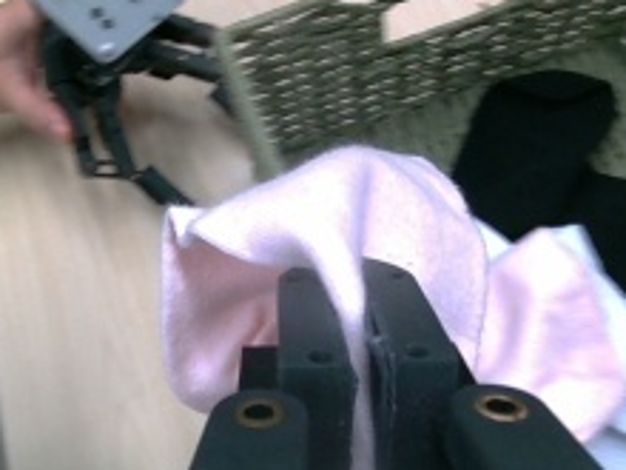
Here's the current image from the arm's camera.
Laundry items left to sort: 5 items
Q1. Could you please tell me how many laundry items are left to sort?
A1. There are 5 items left to sort.

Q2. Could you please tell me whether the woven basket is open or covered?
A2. Open, without a cover

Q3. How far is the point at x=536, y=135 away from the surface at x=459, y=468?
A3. The distance from the point at x=536, y=135 to the surface at x=459, y=468 is 33.7 centimetres.

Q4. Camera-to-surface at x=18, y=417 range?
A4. From the lens, the surface at x=18, y=417 is about 34.5 centimetres away.

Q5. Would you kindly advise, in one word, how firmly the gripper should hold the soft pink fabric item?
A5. Gently

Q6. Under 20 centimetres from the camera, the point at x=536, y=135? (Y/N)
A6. N

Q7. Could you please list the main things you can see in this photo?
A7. I can see a woven basket, pink and black fabric items, a black gripper, part of another mechanical device, a person's hand and a light wooden surface.

